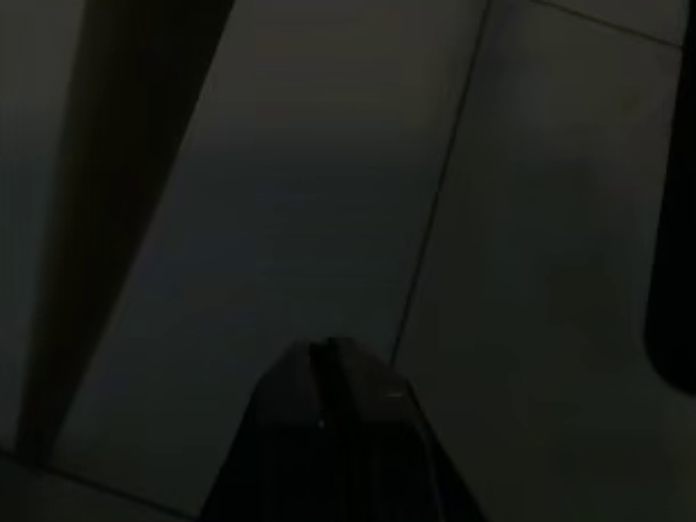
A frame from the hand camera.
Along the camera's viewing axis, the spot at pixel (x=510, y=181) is 85.3cm out.
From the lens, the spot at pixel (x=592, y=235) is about 84.6cm away.
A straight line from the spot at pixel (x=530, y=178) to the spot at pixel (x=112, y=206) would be 55.1cm long.
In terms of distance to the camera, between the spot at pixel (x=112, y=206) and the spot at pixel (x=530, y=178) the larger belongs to the spot at pixel (x=530, y=178).
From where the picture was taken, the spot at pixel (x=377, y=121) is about 85.3cm away.
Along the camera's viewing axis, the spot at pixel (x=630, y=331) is 81.8cm out.
